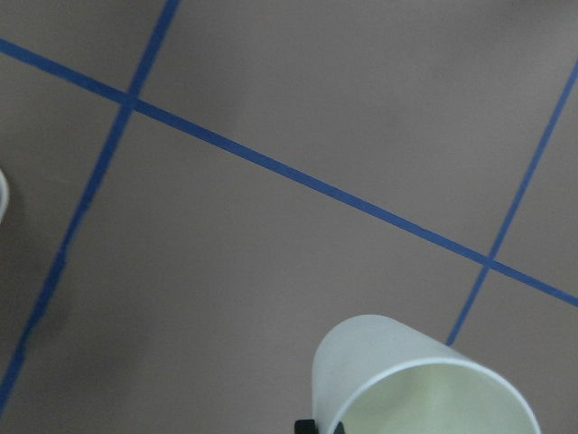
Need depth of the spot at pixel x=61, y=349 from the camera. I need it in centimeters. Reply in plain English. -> The range from the camera to the spot at pixel x=61, y=349 is 36.1 centimeters.
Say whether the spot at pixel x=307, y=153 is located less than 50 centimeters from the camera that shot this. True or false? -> true
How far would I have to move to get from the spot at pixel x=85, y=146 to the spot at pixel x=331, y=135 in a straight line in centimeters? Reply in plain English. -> The straight-line distance between the spot at pixel x=85, y=146 and the spot at pixel x=331, y=135 is 21.2 centimeters.
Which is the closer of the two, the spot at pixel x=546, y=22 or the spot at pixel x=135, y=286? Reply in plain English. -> Between the spot at pixel x=135, y=286 and the spot at pixel x=546, y=22, the nearer to the camera turns out to be the spot at pixel x=135, y=286.
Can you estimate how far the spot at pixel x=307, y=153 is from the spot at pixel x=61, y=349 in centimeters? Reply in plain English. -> The distance separating the spot at pixel x=61, y=349 and the spot at pixel x=307, y=153 is roughly 27.6 centimeters.
